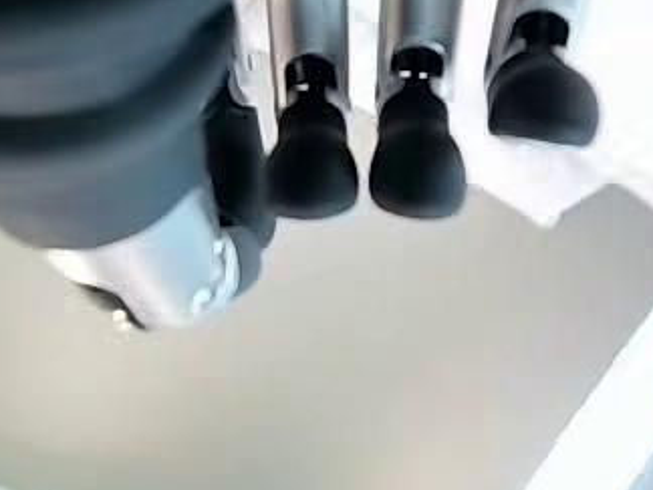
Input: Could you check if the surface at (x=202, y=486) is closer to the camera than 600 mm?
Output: no
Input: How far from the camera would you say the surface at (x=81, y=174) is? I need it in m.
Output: 0.073 m, roughly.
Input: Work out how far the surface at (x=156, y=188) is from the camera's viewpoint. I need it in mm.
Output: Somewhere near 81 mm.
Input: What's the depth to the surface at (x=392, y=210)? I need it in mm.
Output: 131 mm from the camera.
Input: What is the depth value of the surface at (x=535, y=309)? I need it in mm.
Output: 1255 mm, roughly.
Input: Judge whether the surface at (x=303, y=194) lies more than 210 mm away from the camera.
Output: no
